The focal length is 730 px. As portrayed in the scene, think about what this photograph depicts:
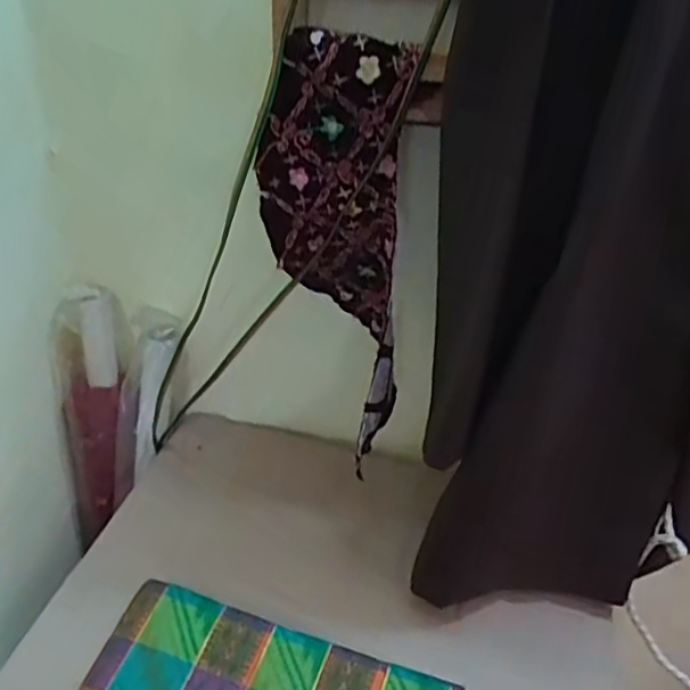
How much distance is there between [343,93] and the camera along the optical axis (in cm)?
48.6

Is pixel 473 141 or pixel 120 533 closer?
pixel 473 141

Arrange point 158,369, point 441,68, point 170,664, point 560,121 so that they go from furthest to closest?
point 158,369 > point 170,664 > point 441,68 > point 560,121

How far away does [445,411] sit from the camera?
1.726 feet

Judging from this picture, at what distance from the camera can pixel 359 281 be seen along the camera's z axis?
610 mm

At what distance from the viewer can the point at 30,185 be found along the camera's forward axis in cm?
64.8

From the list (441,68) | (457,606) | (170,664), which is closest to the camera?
(441,68)

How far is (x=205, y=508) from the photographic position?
2.219 feet

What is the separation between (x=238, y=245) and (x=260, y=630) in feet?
1.014

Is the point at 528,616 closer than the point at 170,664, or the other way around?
the point at 170,664

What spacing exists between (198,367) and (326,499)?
0.179 m

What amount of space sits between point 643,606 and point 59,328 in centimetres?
76.3

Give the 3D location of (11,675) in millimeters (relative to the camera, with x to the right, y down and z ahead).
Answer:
(-254, 253, 557)

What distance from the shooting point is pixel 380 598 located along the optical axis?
0.634 meters

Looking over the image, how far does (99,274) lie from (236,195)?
24.2 cm

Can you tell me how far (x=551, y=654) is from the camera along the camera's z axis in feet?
2.059

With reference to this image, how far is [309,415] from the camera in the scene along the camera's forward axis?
79.6cm

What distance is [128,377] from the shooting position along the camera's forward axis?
2.407 ft

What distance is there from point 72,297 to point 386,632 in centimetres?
42.0

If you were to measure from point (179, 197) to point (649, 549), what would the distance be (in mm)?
477

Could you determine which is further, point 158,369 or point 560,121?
point 158,369

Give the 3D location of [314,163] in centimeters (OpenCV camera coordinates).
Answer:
(-2.2, -13.0, 52.4)

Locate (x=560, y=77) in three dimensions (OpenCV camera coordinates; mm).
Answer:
(105, -130, 354)
